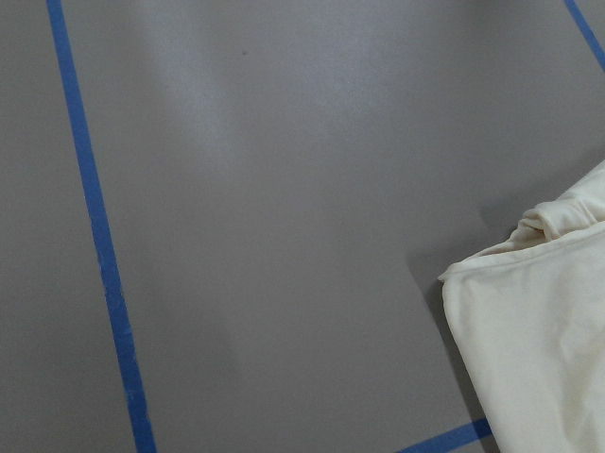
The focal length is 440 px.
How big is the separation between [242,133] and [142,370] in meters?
0.162

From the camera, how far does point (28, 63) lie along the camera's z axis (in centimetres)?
29.7

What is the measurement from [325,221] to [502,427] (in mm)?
161

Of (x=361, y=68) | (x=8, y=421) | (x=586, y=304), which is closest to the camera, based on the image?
(x=8, y=421)

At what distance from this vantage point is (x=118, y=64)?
11.98 inches

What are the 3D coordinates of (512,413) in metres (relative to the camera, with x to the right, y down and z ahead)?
(0.124, 0.109, 0.259)

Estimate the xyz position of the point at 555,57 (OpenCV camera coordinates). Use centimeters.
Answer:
(19.9, -13.6, 34.6)

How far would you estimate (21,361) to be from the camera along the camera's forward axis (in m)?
0.245

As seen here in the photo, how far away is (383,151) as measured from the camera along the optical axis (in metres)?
0.306

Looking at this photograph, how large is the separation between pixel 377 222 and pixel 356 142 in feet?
0.195

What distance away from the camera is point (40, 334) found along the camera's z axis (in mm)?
250

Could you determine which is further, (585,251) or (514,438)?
(585,251)

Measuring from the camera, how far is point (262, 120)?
30.3 cm

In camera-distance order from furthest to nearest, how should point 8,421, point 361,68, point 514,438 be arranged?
point 361,68 → point 514,438 → point 8,421

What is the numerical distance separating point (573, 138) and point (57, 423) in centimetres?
38.7

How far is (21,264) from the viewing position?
0.852ft

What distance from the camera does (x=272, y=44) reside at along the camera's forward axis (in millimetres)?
322

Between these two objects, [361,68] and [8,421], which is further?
[361,68]

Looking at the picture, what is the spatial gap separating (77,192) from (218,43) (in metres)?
0.144

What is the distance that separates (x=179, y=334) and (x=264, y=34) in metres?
0.220

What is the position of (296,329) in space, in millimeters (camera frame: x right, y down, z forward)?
(-4, 61, 265)

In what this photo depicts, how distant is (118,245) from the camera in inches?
10.58
